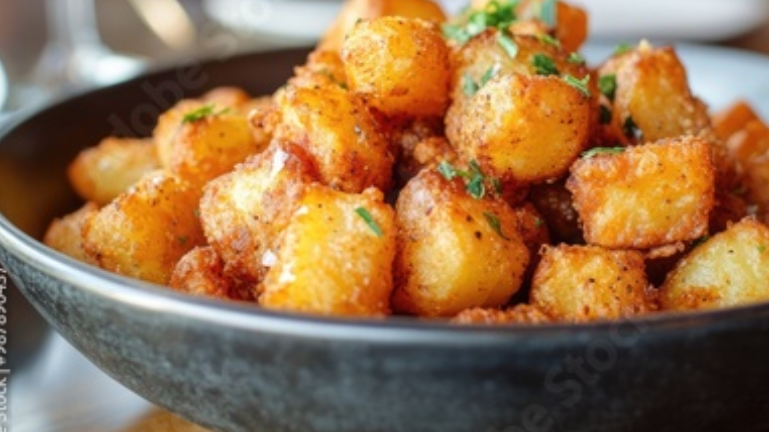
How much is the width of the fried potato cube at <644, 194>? about 1.3 inches
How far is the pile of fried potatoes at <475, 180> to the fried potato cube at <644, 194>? about 1.6 inches
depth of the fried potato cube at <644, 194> about 18.3 inches
